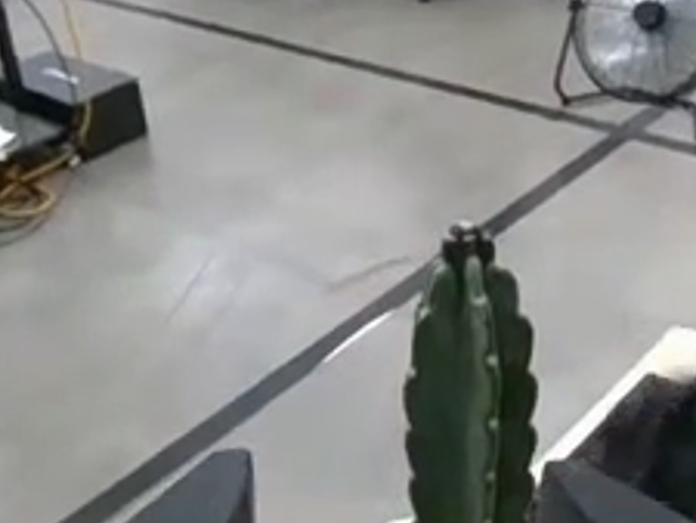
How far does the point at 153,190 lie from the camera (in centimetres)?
353.9

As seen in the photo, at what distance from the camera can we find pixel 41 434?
94.55 inches

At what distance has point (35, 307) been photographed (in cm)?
290.0

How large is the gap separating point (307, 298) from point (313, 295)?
0.080 ft

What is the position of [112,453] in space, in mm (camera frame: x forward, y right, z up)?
(2330, -558, -454)

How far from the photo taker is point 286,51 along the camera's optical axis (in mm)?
4722

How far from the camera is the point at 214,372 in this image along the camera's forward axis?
258.3 cm

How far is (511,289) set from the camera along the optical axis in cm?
49.0

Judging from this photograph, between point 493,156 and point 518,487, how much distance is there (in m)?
3.181

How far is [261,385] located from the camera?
2535 millimetres

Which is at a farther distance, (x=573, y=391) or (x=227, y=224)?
(x=227, y=224)

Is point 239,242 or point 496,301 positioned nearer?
point 496,301

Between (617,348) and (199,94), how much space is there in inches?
93.92

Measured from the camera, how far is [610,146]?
3.600 metres

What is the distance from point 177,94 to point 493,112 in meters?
1.340

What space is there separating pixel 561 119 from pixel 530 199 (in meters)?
0.721

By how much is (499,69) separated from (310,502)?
8.703 ft

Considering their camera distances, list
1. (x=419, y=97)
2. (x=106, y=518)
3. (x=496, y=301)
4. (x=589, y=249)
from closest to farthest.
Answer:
(x=496, y=301), (x=106, y=518), (x=589, y=249), (x=419, y=97)

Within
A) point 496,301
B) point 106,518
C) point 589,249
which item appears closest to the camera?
point 496,301

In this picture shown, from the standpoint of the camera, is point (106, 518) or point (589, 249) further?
point (589, 249)

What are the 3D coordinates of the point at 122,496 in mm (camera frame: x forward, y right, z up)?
(2202, -508, -527)

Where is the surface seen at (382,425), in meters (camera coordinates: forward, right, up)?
(2.389, 0.079, -0.395)

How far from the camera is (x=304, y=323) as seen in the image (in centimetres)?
276.7
